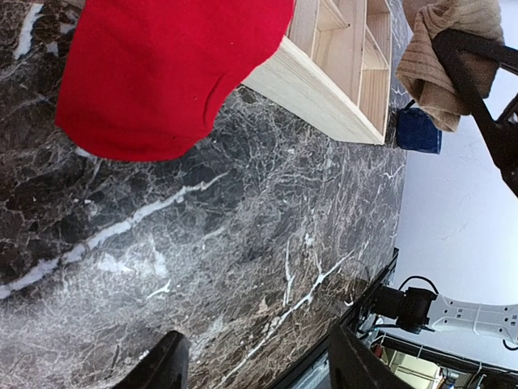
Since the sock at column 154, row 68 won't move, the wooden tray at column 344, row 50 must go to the left in the image to meet it.
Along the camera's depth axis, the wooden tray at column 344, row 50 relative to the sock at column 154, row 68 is farther.
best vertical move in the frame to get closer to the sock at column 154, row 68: up
